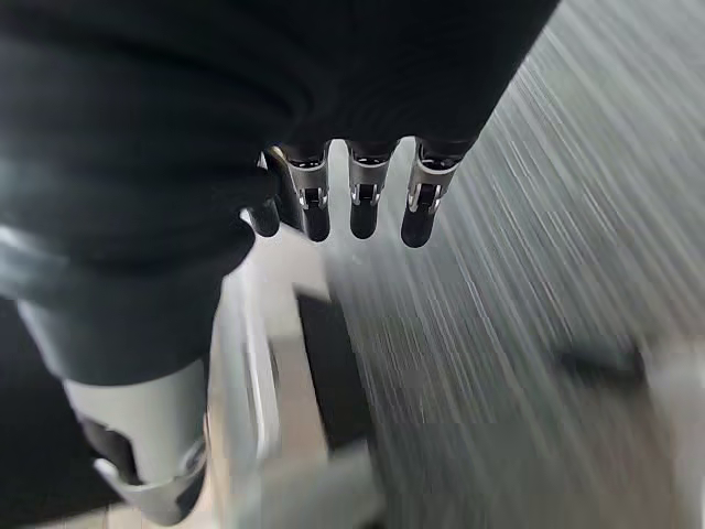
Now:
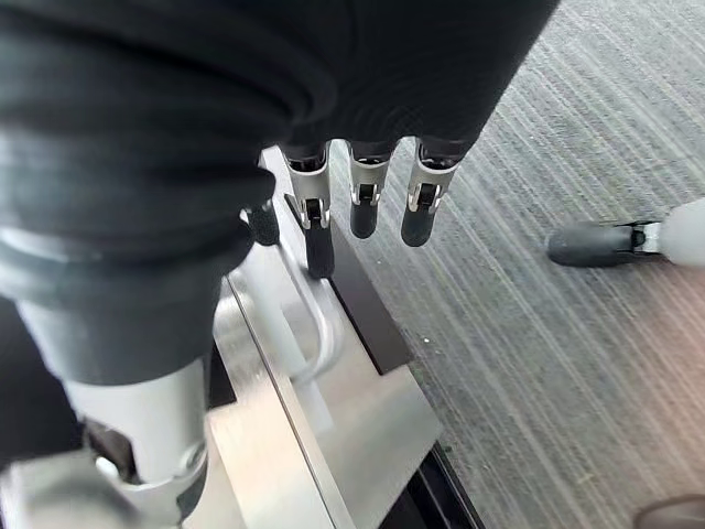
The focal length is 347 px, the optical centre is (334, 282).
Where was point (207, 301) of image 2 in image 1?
on the gripper
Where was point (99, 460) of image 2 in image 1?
on the gripper
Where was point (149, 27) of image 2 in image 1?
on the gripper
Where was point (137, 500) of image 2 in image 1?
on the gripper
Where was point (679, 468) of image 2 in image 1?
out of view
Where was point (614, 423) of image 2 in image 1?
out of view
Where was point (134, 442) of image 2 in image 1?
on the gripper
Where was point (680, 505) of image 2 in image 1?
out of view
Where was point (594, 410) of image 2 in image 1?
out of view
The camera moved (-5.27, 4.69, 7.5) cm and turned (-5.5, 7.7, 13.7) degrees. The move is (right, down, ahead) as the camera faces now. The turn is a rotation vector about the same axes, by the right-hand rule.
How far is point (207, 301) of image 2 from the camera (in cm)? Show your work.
Same point in image 1: it moves with the camera, so can't triangulate
Depth ≈ 6.6 cm
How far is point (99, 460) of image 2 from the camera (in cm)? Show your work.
Same point in image 1: it moves with the camera, so can't triangulate
Depth ≈ 6.7 cm
